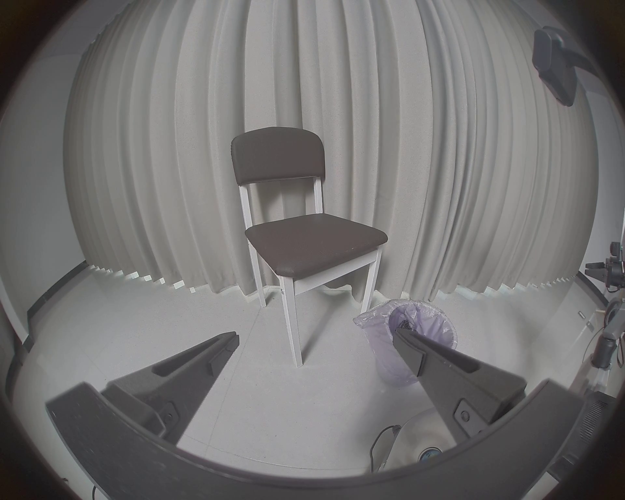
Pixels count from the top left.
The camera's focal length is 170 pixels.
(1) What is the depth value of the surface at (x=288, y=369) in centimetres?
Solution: 53.2 cm
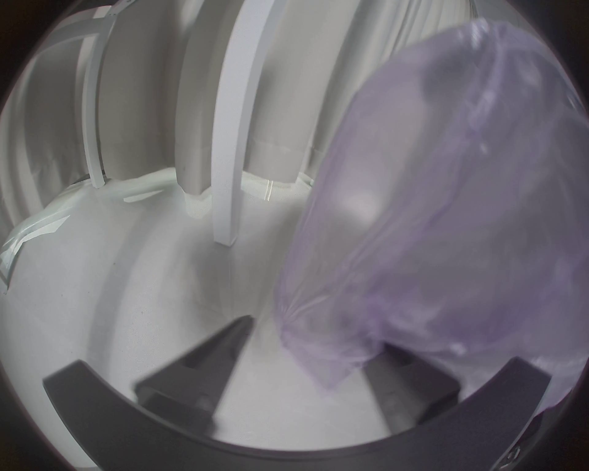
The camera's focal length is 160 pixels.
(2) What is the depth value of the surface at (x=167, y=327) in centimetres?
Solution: 11.6 cm
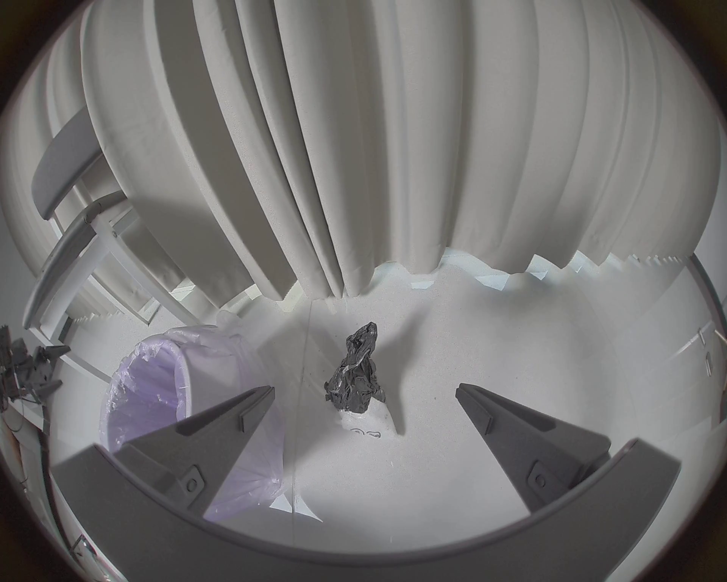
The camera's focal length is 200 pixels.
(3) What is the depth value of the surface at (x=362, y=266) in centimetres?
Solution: 42.1 cm
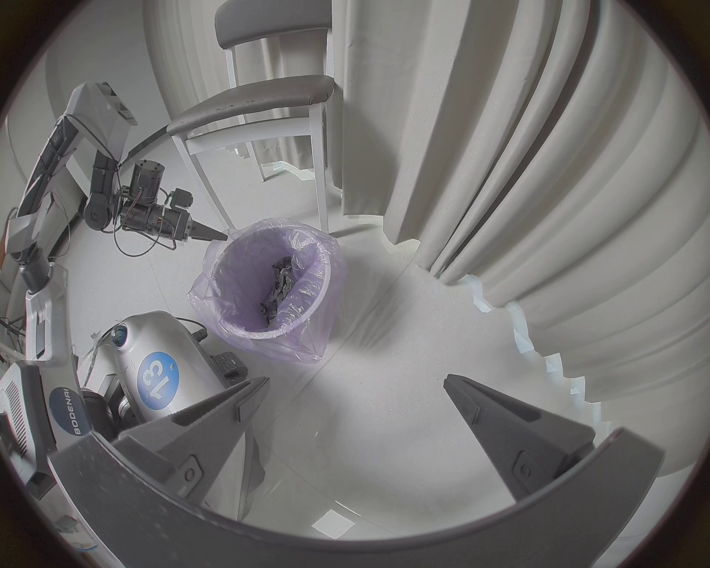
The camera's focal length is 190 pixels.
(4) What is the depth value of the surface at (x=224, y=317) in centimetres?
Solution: 26.9 cm
